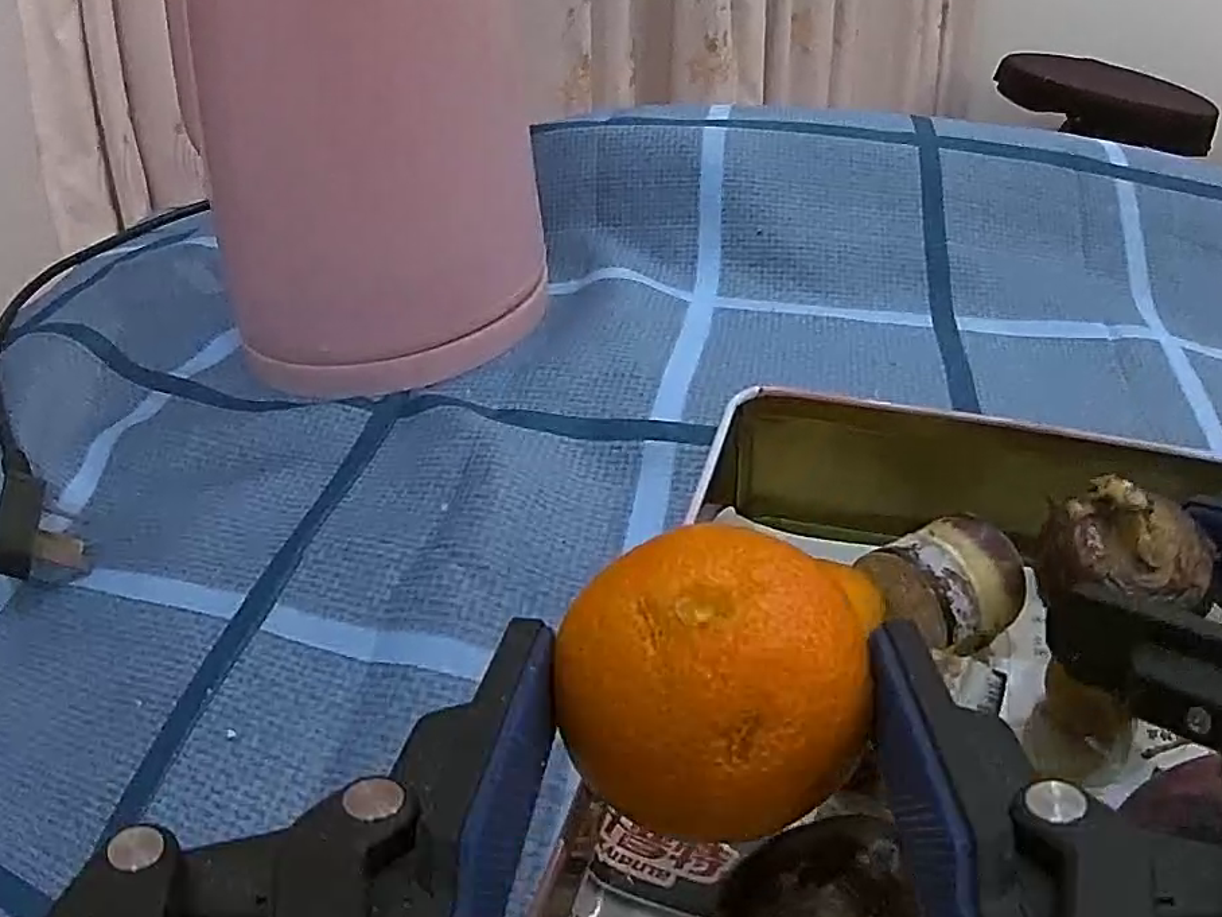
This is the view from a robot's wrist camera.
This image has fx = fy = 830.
Q1. what's the real distance the large orange at (715,652) to the pink kettle at (342,31)
Use cm. Answer in a sentence.
A1. The vector from the large orange at (715,652) to the pink kettle at (342,31) has a length of 23.0 cm.

Q2. Am I right that the large orange at (715,652) is wider than 2 cm? Yes or no?
A2. Yes

Q3. I'd like to know which is nearer the camera: the large orange at (715,652) or the pink kettle. Answer in a sentence.
A3. Out of the large orange at (715,652) and the pink kettle, closest to the camera is the large orange.

